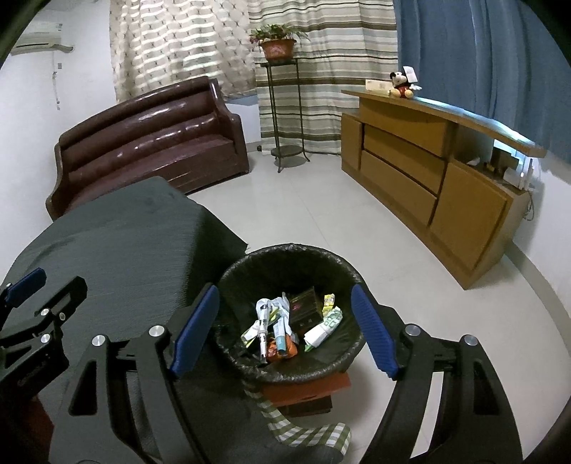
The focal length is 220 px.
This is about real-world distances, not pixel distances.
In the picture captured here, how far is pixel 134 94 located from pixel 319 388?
2.642 metres

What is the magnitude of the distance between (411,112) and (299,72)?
1269 millimetres

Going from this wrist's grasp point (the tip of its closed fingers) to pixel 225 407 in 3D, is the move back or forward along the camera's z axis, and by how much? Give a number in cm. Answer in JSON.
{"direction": "forward", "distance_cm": 5.1}

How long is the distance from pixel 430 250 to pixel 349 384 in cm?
87.1

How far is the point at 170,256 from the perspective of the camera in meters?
0.249

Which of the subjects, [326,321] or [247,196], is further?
[247,196]

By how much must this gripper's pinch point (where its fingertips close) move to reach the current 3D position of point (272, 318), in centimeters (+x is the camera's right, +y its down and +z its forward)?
(-2.5, 10.8, 21.6)

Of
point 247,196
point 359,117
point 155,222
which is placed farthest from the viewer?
point 247,196

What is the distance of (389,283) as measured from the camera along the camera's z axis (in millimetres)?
849

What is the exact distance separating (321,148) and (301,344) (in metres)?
1.914

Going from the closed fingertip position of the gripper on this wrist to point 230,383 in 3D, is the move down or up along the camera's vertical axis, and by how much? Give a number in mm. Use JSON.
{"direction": "down", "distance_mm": 158}

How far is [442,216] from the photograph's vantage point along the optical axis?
80.0 centimetres

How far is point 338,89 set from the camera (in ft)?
5.046

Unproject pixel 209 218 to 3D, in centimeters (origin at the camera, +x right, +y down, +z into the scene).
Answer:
(-12.1, -1.9, 33.2)

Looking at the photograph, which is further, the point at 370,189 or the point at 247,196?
the point at 247,196

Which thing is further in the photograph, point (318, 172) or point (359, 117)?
point (318, 172)

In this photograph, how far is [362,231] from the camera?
1135 mm

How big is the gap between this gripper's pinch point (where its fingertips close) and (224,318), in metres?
0.206

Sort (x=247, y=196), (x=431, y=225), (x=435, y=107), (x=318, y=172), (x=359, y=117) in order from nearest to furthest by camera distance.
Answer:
(x=435, y=107) → (x=431, y=225) → (x=359, y=117) → (x=247, y=196) → (x=318, y=172)

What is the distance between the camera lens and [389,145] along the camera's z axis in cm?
102.4

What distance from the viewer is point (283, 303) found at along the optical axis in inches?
15.63

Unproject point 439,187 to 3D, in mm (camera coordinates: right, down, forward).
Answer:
(666, -189, 779)

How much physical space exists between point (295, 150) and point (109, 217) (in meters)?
1.663

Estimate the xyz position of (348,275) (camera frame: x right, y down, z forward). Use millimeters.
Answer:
(100, 72, 341)

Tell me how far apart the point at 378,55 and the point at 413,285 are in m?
1.701

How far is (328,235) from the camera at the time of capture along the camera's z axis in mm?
1140

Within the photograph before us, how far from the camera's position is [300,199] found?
144.4 cm
